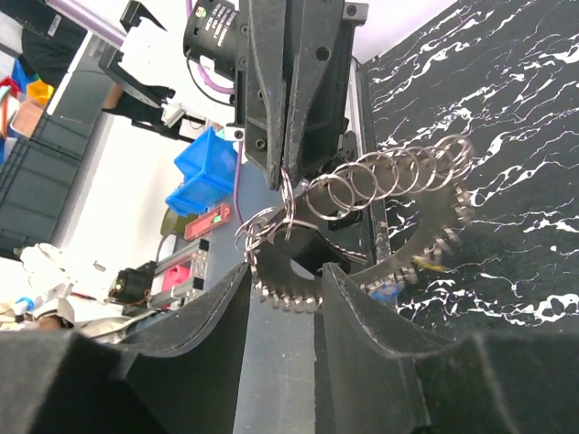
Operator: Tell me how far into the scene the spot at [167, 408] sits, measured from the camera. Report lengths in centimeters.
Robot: Estimated at 5.6 centimeters.
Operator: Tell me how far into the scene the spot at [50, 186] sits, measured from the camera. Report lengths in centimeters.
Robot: Estimated at 212.3 centimeters.
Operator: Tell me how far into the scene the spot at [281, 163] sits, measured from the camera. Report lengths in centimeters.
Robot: Estimated at 17.2 centimeters.
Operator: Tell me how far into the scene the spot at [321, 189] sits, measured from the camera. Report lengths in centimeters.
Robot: Estimated at 16.5 centimeters.
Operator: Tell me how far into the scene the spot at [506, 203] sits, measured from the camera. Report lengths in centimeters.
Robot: Estimated at 43.7 centimeters.
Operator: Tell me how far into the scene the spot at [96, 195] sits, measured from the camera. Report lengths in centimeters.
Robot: Estimated at 231.5 centimeters.
